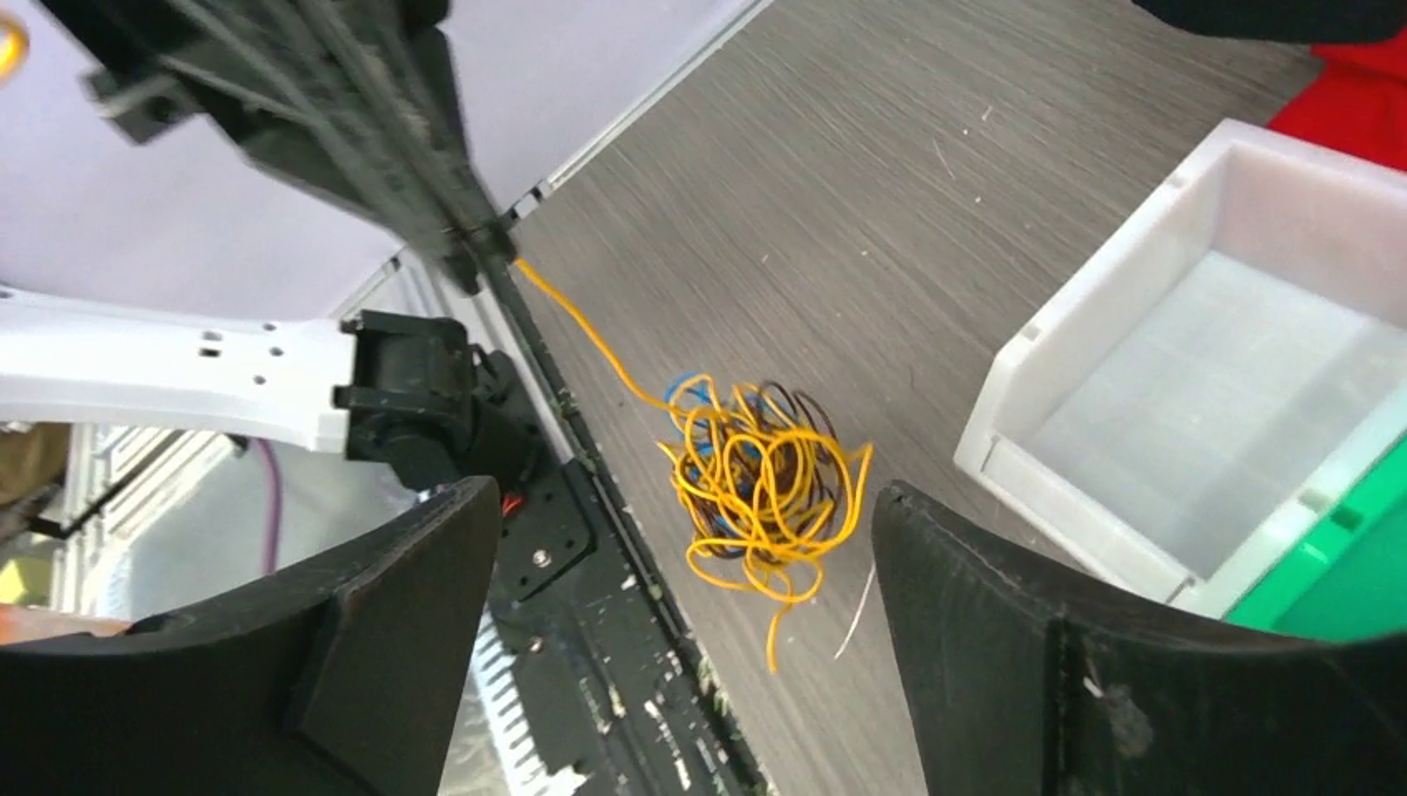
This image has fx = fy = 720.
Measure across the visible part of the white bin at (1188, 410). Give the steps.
True span ≈ 12.2 cm
Edges: (1105, 246), (1351, 483)
Apparent span = sqrt((1351 - 1105)^2 + (483 - 246)^2) = 342 px
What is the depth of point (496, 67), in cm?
62.7
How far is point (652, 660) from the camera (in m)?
0.408
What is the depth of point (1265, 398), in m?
0.319
